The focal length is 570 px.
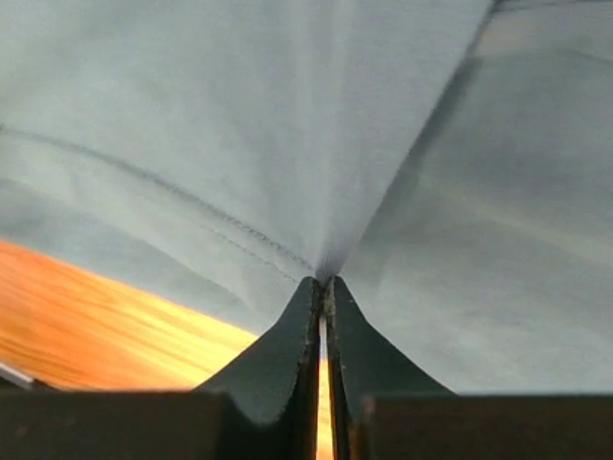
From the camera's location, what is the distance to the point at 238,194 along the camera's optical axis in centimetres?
17.2

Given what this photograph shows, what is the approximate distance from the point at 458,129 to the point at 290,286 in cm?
7.0

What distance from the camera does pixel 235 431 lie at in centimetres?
3.7

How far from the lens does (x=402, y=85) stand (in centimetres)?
13.2

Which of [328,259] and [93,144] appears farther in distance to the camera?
[93,144]

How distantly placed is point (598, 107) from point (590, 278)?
0.044 meters

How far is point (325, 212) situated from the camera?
151 mm

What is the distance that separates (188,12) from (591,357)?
0.142m

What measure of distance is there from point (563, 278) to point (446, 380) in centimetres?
5.2

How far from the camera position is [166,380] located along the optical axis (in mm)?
254

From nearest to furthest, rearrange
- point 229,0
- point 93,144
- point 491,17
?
point 491,17 < point 229,0 < point 93,144

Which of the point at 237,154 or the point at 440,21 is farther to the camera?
the point at 237,154

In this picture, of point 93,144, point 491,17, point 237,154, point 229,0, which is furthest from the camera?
point 93,144

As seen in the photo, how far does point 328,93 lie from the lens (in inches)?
5.54

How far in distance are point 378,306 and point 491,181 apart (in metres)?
0.056

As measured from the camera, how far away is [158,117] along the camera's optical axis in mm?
175

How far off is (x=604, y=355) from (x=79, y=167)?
0.565 feet

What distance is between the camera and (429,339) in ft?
0.567

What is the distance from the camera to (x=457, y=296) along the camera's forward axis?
16.1cm

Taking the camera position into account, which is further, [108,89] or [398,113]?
[108,89]

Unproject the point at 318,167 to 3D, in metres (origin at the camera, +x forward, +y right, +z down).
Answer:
(0.151, 0.003, -0.016)

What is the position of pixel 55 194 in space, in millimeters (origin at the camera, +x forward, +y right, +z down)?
(214, -92, -13)

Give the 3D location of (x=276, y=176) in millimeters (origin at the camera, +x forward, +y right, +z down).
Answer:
(162, -8, -15)
